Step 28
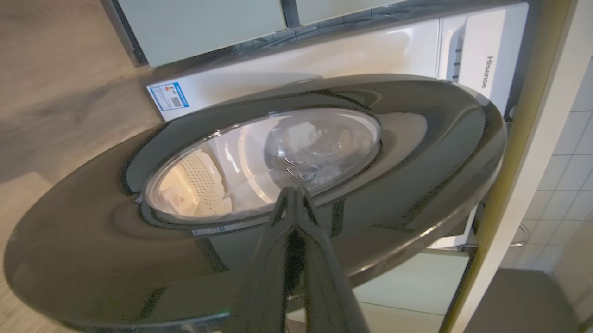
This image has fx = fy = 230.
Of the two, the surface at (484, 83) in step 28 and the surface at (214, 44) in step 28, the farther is the surface at (214, 44) in step 28.
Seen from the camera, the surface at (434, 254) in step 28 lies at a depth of sixty-five centimetres.
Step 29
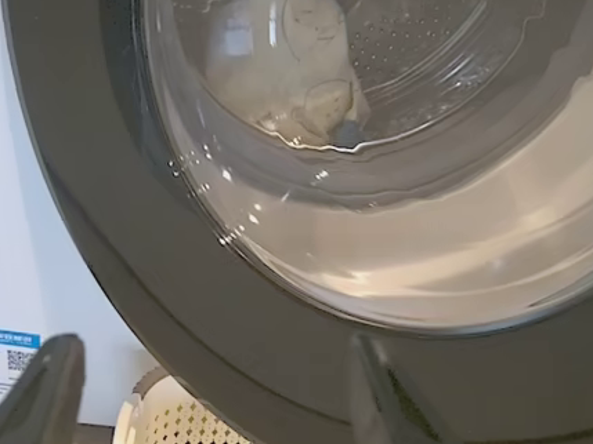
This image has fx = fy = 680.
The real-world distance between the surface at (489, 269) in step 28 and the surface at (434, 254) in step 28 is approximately thirteen centimetres.
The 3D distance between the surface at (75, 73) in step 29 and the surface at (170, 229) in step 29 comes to twelve centimetres.
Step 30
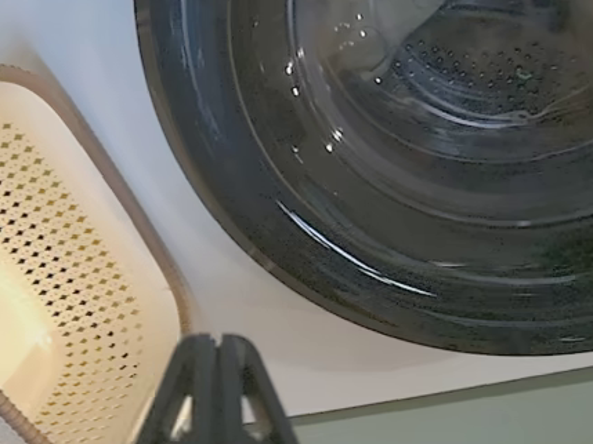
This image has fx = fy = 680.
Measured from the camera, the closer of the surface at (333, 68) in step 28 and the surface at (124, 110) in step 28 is the surface at (333, 68) in step 28.
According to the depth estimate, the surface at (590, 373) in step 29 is thirty centimetres from the camera.
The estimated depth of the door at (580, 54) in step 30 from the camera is forty-six centimetres.
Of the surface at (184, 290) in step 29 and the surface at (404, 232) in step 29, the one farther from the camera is the surface at (404, 232) in step 29.
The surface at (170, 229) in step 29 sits forty-three centimetres from the camera.
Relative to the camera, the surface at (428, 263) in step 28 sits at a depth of sixty-eight centimetres.
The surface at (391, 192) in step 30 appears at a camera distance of fifty-one centimetres.
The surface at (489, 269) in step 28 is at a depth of fifty-eight centimetres.
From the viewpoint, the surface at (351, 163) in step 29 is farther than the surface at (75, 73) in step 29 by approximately eleven centimetres.
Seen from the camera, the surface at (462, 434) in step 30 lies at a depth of sixty-four centimetres.
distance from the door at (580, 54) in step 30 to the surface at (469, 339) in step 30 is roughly twenty-one centimetres
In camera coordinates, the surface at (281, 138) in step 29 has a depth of fifty-two centimetres.
